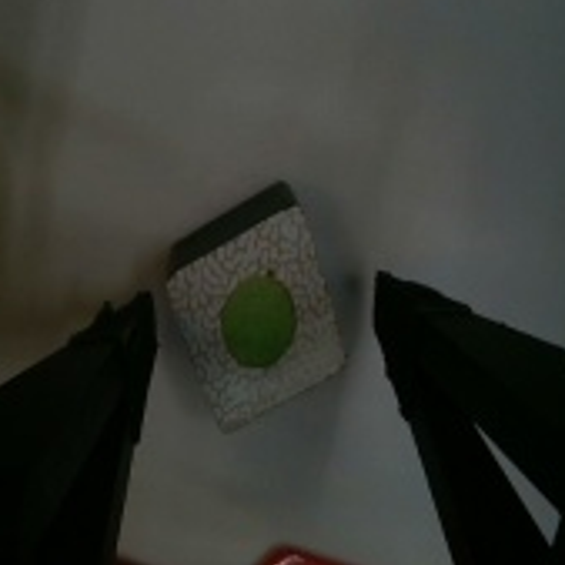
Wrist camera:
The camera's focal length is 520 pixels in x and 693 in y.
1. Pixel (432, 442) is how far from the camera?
12.0cm
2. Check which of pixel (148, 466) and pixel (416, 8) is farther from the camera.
pixel (148, 466)
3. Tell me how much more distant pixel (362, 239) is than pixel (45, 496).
6.3cm
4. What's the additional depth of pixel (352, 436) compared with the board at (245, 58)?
3.2cm
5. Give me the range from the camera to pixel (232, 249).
12.1cm
